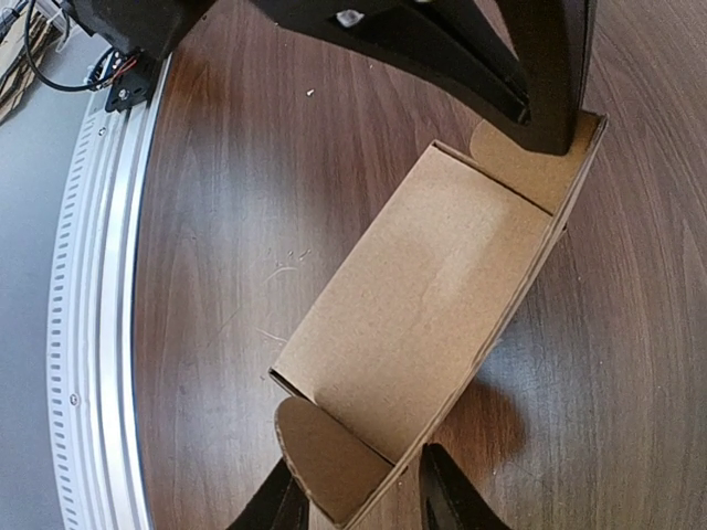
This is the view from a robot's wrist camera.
Input: camera to the spot at pixel x=105, y=122 distance pls
a. 0.334 m
b. 0.171 m
Output: a
Input: camera to the rail seen at x=94, y=277 distance pls
a. 0.590 m
b. 1.232 m
c. 0.136 m
d. 0.283 m
Output: d
Input: camera to the spot at pixel x=208, y=438 distance pls
a. 1.089 m
b. 0.232 m
c. 0.502 m
d. 0.107 m
Output: b
Input: camera to the spot at pixel x=299, y=71 distance pls
a. 0.655 m
b. 0.139 m
c. 1.423 m
d. 0.301 m
Output: d
